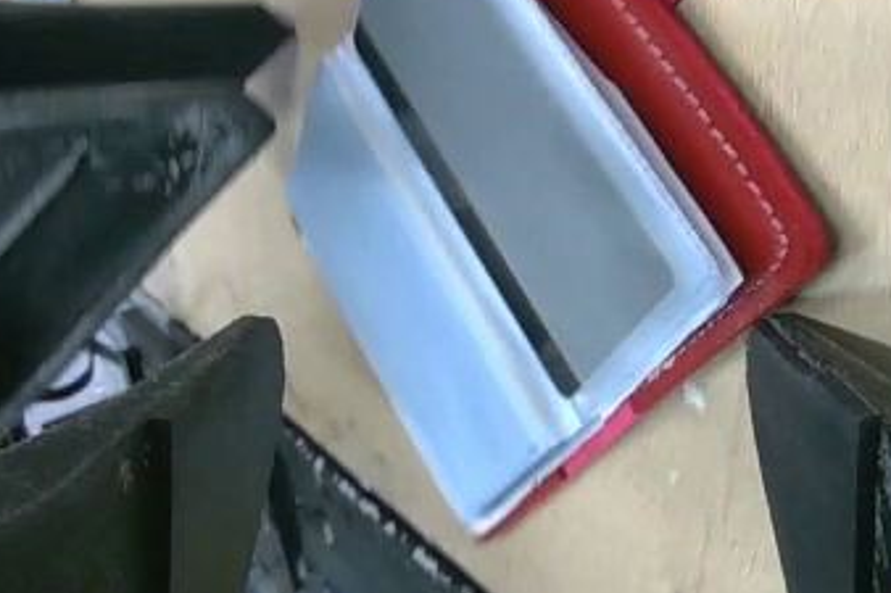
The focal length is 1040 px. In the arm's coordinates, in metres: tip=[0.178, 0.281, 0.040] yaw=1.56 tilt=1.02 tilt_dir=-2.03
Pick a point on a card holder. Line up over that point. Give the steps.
Card holder: at (486, 338)
Spot straight below the gripper: (622, 294)
Gap right in the image ≈ -0.041 m
Gap up in the image ≈ -0.031 m
Image right, in the arm's axes = (cos(yaw), sin(yaw)) = (cos(1.56), sin(1.56)) = (0.011, 1.000)
Image up, in the arm's axes = (-sin(yaw), cos(yaw)) = (-1.000, 0.011)
Move = gap right × image right + gap up × image up = -0.041 × (0.011, 1.000) + (-0.031) × (-1.000, 0.011) = (0.031, -0.041) m
Goal = tip + move = (0.178, 0.281) + (0.031, -0.041) = (0.209, 0.240) m
Length of the move = √(0.031² + (-0.041)²) = 0.051 m
Lined up before the move (within 0.02 m)? 0.051 ≥ 0.02, so no
